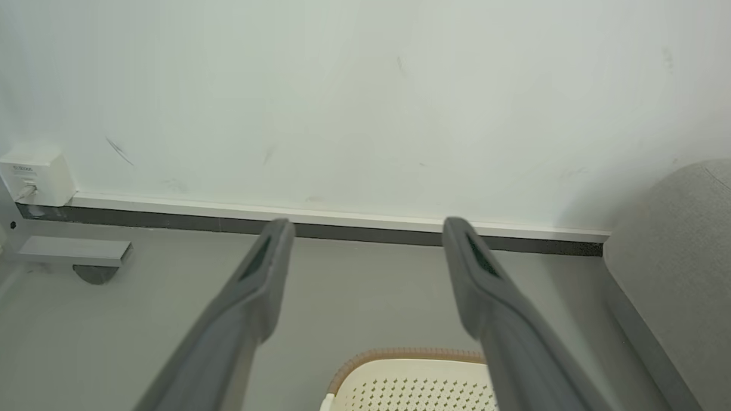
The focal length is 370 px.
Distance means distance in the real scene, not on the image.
Query: How far would I have to move to get from point x=135, y=152 to point x=222, y=205 in a straight line? Tell me briefly.
Result: 17.6 cm
Query: Which one is closer to the lens, point x=454, y=341 or point x=539, y=6, in this image? Tell me briefly.
Result: It's point x=539, y=6.
Query: Can you tell how far point x=628, y=42 is from the camera? Tell me briefly.
Result: Estimated at 55.8 cm.
Query: Point x=714, y=282 and point x=135, y=152: which is further from the camera? Tell me briefly.
Result: Point x=135, y=152 is further away.
